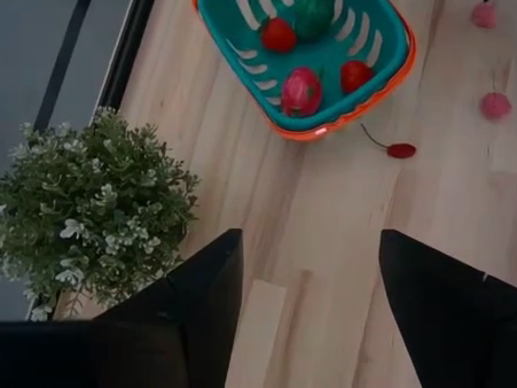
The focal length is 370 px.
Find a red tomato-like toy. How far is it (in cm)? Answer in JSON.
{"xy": [357, 72], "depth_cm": 42.1}
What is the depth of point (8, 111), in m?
1.572
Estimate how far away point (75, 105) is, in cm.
151.2
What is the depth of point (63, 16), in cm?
161.5
